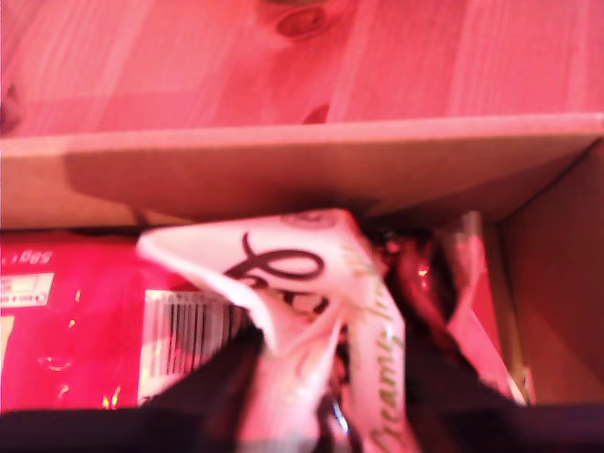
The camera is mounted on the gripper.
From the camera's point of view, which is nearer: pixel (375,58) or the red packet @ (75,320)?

red packet @ (75,320)

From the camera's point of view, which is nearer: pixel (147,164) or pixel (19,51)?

pixel (147,164)

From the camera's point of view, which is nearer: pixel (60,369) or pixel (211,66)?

pixel (60,369)

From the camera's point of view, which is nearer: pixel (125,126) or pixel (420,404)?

pixel (420,404)

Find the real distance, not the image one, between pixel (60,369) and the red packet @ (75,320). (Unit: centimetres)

1.3

